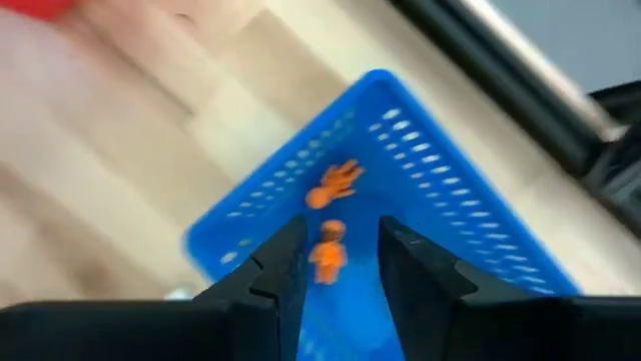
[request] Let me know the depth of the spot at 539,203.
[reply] 0.198 meters.
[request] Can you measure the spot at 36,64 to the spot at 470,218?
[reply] 0.259 meters.
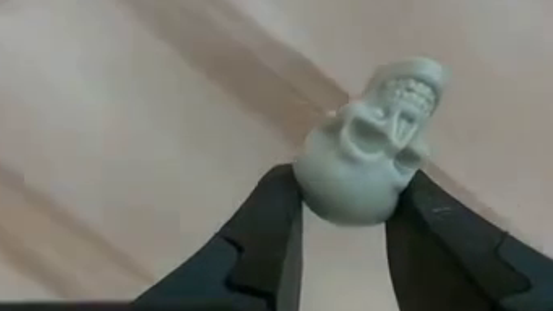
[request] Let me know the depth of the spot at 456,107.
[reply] 0.123 meters.
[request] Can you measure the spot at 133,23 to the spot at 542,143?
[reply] 0.103 meters.
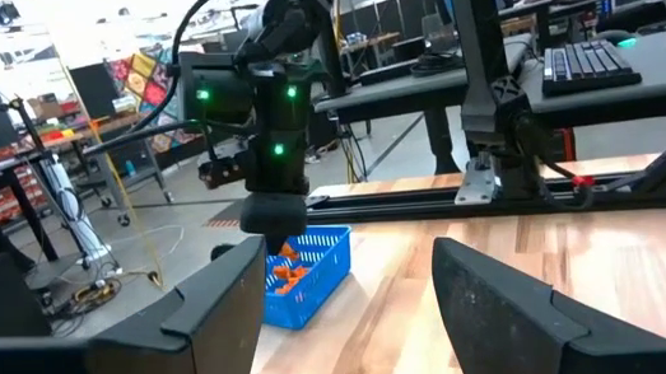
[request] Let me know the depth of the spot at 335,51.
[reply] 1.034 meters.
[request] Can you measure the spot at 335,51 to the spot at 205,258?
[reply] 2.127 meters.
